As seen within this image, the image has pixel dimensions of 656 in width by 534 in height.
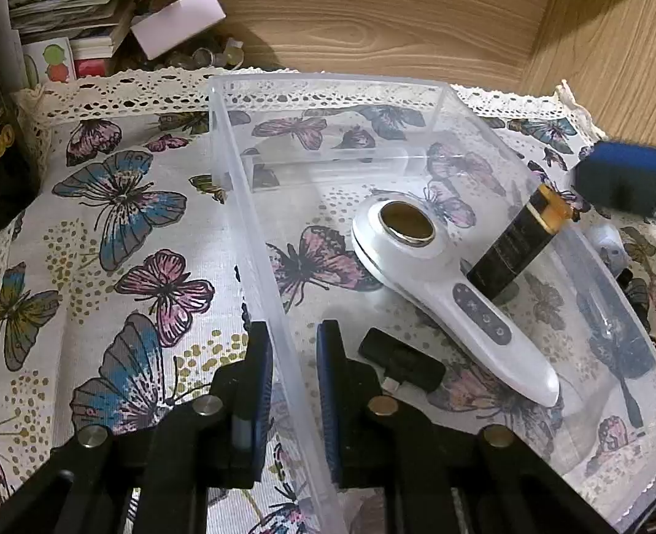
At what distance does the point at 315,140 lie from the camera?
236 millimetres

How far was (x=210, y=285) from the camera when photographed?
189 mm

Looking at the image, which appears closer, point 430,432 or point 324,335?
point 430,432

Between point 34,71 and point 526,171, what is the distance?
33.1 centimetres

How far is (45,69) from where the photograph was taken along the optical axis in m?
0.183

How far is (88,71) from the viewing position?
0.204 metres

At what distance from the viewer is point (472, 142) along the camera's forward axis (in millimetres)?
223

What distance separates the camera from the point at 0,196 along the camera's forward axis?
0.177 m

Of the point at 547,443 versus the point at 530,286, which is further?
the point at 530,286

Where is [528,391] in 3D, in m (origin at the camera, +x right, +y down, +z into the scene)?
(0.104, 0.065, 0.168)

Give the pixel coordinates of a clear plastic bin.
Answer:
[243, 210]

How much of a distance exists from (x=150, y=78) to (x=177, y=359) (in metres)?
0.203

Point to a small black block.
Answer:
[403,364]

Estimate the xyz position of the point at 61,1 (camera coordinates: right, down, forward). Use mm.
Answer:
(-172, -172, 153)

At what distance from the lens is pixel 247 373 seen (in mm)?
91

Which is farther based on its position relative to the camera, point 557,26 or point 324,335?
point 557,26

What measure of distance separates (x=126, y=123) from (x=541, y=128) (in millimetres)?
445

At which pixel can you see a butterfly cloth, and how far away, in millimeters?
(124, 271), 182 millimeters

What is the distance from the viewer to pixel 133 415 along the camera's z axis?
0.459 feet

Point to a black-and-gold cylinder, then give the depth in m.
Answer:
(517, 241), 0.179 m

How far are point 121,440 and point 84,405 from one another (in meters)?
0.094

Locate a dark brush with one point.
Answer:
[621, 351]
